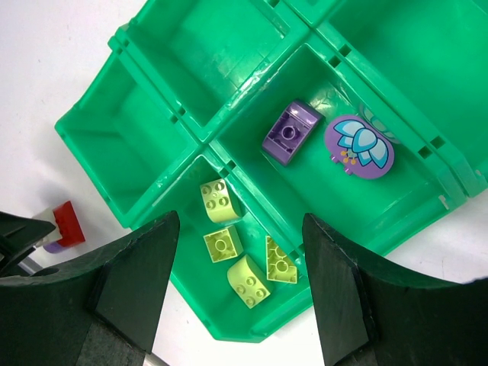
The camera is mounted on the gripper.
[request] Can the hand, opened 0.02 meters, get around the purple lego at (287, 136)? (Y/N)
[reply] N.
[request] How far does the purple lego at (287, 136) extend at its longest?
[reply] 0.059 meters.
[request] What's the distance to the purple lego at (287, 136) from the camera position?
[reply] 0.292 meters.
